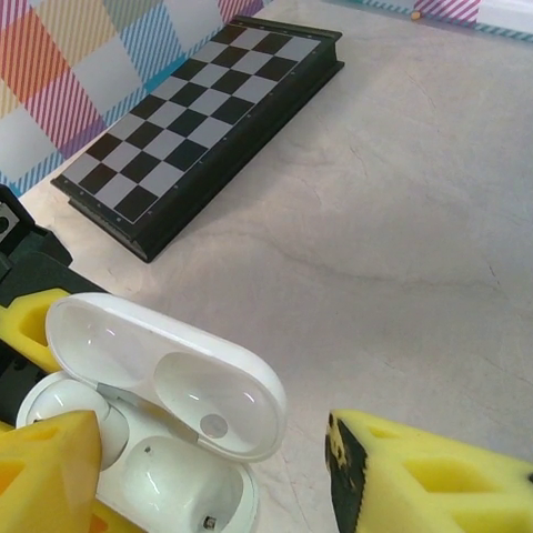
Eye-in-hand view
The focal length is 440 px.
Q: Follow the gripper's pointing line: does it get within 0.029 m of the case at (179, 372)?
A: yes
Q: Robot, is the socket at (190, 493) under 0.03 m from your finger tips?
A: yes
